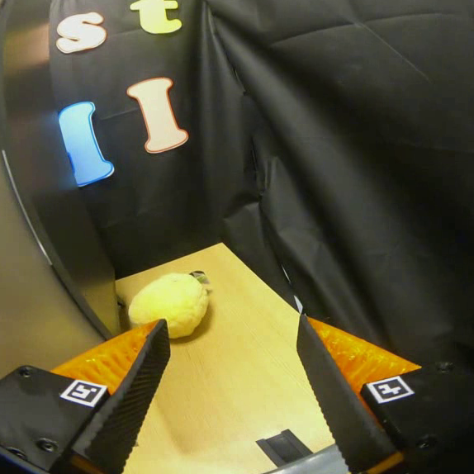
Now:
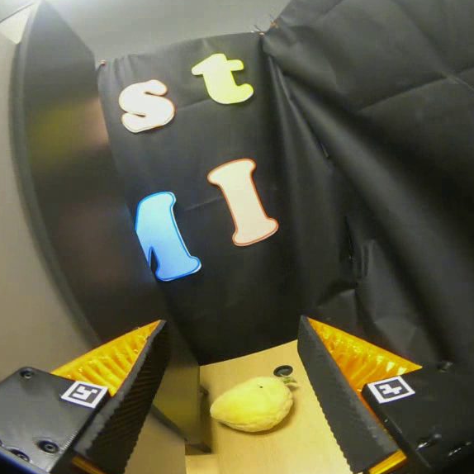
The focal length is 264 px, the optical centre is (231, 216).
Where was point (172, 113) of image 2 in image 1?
[103, 39]
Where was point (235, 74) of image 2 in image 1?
[168, 11]
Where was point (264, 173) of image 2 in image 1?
[180, 91]
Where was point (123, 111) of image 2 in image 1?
[59, 35]
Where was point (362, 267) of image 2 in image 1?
[266, 180]
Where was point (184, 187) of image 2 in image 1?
[105, 99]
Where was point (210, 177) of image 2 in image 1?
[130, 91]
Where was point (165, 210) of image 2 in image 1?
[85, 118]
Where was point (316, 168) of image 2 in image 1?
[228, 92]
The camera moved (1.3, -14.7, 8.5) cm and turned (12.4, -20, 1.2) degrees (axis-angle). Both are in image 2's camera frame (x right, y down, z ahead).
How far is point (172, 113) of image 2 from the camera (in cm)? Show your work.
Same point in image 1: (103, 39)
Lens distortion: too large to triangulate
Depth ~ 83.0 cm
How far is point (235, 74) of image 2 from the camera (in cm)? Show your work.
Same point in image 1: (168, 11)
Lens distortion: too large to triangulate
Depth ~ 90.6 cm
